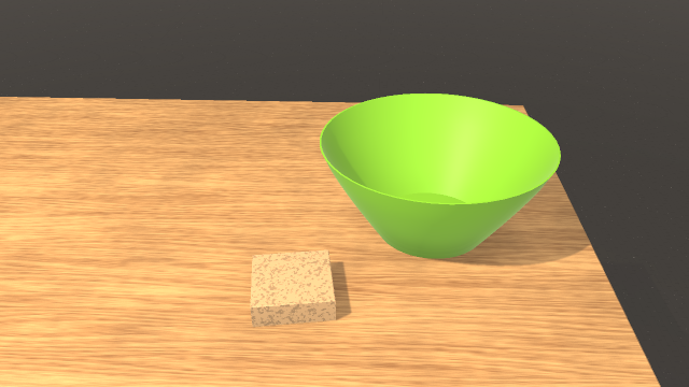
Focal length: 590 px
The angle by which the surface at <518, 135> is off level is 63°.
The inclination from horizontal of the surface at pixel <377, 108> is 67°.
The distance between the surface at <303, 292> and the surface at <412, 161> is 24.9 centimeters.
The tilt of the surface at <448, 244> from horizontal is 58°.
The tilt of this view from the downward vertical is 58°.
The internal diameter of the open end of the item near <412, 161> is 23.7 centimeters.
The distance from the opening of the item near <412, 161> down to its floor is 10.3 centimeters.
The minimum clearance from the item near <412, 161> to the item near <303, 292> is 5.0 centimeters.
